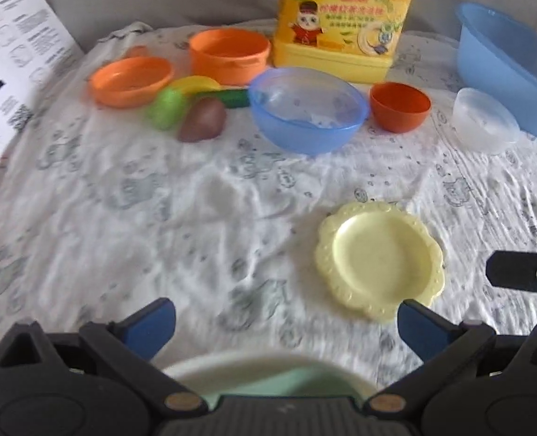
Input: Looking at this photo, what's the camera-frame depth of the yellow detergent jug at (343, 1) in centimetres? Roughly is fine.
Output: around 32 centimetres
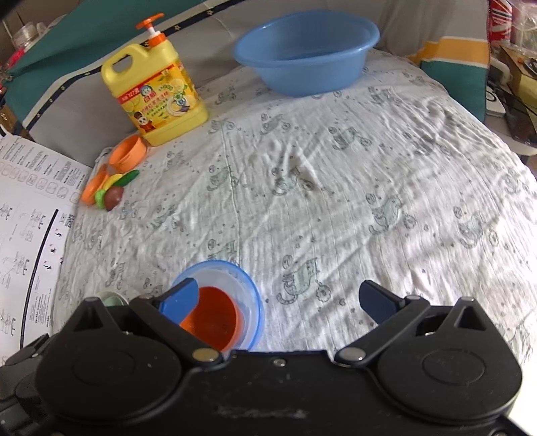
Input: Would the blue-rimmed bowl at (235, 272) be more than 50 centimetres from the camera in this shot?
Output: nope
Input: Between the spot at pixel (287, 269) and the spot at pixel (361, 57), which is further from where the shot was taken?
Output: the spot at pixel (361, 57)
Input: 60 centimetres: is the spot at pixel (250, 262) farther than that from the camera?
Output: nope
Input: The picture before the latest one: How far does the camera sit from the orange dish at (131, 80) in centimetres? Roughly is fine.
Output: around 35 centimetres
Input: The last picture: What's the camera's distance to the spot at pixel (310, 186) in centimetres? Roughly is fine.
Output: around 30 centimetres
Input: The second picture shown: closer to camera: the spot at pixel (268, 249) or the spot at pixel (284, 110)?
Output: the spot at pixel (268, 249)
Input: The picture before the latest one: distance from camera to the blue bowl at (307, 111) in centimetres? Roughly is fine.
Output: around 34 centimetres
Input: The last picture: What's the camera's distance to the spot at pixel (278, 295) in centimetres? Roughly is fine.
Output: around 24 centimetres
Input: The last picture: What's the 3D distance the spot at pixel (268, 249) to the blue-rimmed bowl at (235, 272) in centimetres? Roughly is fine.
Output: around 6 centimetres
